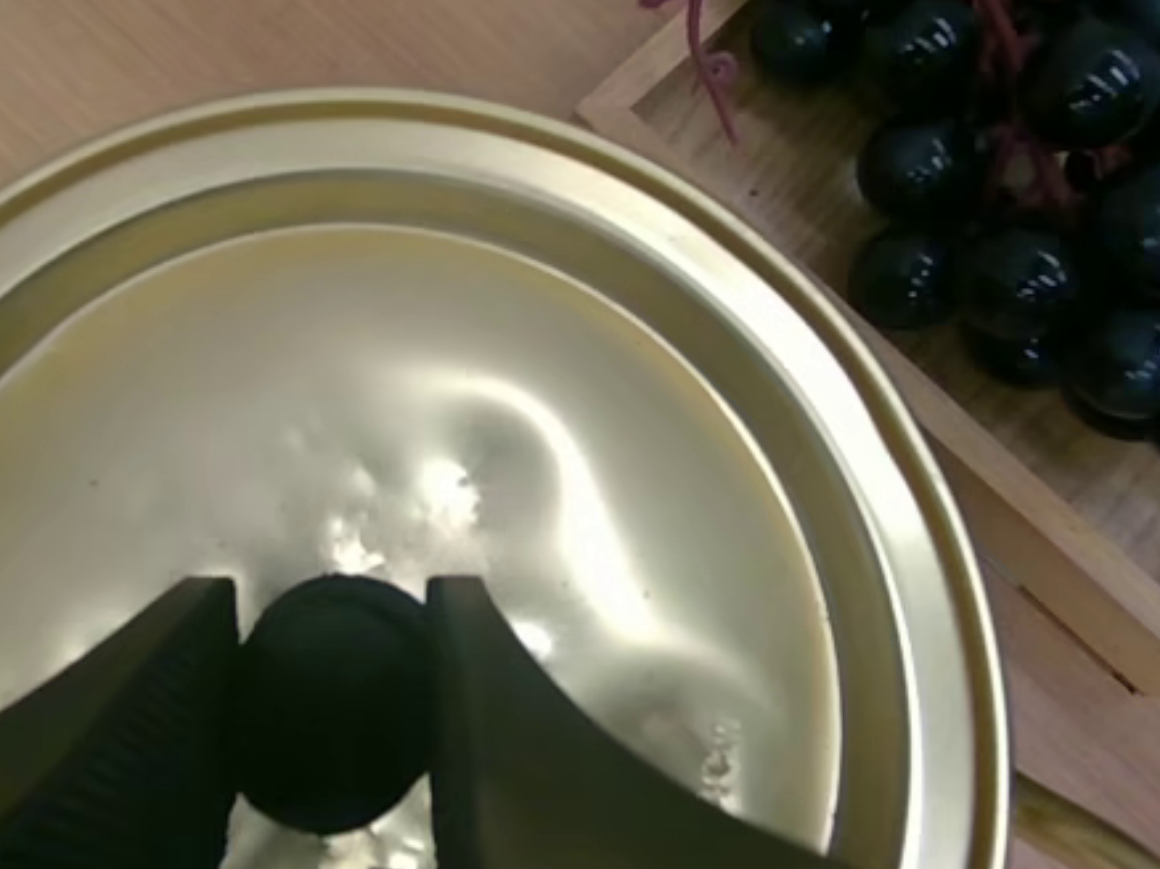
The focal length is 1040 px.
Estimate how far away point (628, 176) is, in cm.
15.0
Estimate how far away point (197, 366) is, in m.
0.14
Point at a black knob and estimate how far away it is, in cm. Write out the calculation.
Position in the image: (332, 751)
Opposite edges: (331, 576), (331, 835)
Size in pixels = 835 − 576 = 259 px
Actual size ≈ 2.9 cm
Distance = focal length × actual size / size in pixels = 1040 × 2.9 / 259 = 11.6 cm
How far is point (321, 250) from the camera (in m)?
0.15
